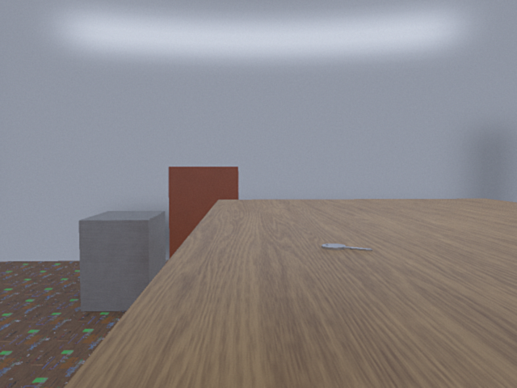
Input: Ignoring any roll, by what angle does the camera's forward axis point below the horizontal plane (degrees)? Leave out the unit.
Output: 3
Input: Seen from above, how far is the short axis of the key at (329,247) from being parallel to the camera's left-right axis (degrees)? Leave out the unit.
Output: 76
